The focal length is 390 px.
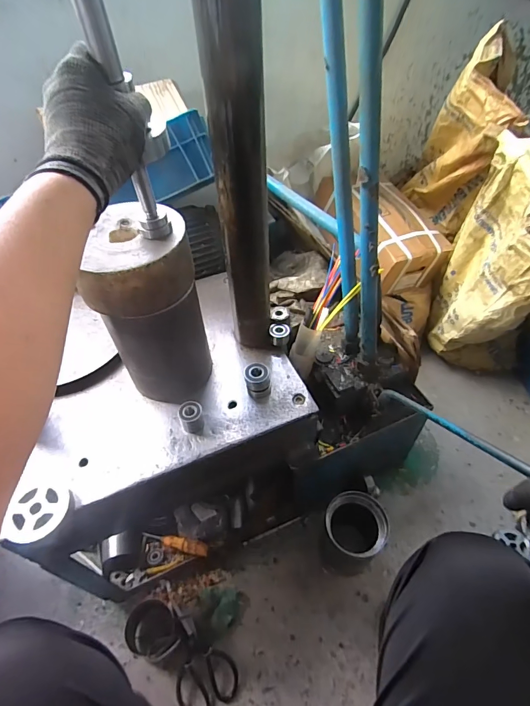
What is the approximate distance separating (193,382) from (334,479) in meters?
0.435

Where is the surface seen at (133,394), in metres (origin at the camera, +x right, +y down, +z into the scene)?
(-0.212, 0.067, 0.625)

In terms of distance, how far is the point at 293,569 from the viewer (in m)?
0.851

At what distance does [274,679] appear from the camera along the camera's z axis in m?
0.736

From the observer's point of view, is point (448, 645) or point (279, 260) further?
point (279, 260)

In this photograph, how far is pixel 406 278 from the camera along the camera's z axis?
108.4cm

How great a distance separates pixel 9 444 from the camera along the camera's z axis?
0.690 feet

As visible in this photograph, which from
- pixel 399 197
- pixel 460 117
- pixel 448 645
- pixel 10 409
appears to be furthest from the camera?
pixel 399 197

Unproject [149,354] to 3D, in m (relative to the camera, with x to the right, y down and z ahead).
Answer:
(-0.155, 0.002, 0.521)

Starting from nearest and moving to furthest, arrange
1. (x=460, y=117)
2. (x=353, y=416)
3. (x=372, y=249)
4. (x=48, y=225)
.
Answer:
(x=48, y=225)
(x=372, y=249)
(x=353, y=416)
(x=460, y=117)

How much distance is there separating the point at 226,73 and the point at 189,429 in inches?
17.37

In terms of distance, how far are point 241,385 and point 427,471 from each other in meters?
0.636

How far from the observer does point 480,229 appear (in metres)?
0.947

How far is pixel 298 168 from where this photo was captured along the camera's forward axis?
3.830 ft

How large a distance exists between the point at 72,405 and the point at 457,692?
23.46 inches

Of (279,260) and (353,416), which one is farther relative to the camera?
(279,260)

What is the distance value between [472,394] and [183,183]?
3.194 feet

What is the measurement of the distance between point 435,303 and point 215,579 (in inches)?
36.87

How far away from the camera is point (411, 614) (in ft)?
1.358

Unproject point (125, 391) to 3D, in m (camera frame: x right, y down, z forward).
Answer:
(-0.226, 0.063, 0.628)

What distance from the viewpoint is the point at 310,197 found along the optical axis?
4.015ft

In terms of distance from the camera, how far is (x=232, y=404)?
60.8 centimetres

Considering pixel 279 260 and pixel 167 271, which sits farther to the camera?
pixel 279 260
